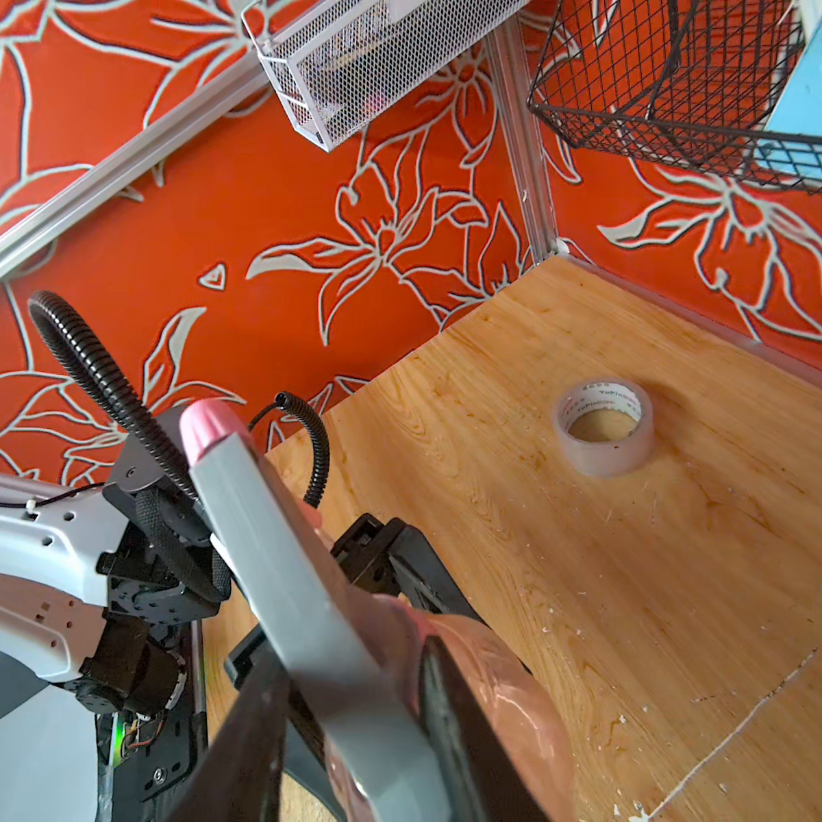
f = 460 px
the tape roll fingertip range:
449 millimeters
